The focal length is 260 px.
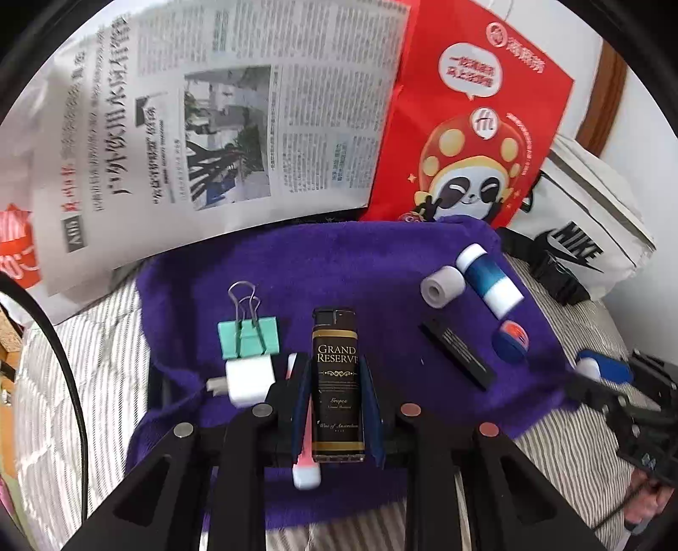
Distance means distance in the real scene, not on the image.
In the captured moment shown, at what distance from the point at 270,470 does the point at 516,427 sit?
187 millimetres

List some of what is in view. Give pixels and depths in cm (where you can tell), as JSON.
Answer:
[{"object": "striped bed", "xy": [85, 382]}, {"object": "black lighter", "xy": [338, 382], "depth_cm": 11.2}, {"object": "purple towel", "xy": [339, 263], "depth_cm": 23.2}]

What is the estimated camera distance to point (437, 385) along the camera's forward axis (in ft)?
0.585

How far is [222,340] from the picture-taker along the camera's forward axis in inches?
6.50

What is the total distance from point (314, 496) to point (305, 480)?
0.015m

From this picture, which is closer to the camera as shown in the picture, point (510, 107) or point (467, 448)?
point (467, 448)

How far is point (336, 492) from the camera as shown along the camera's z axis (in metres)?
0.123

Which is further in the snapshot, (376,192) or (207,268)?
(376,192)

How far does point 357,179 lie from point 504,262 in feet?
0.581

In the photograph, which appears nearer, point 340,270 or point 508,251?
point 340,270

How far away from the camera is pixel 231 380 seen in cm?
13.7

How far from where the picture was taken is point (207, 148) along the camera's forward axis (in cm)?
14.4

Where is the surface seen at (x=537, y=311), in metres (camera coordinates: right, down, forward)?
(0.202, 0.018, 0.201)

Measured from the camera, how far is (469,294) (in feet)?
0.783

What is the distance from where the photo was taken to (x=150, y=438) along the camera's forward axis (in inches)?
3.92

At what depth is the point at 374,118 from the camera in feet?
0.564

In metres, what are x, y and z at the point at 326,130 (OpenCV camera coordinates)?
(-0.006, -0.124, 0.171)

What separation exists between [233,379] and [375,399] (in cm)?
9.1
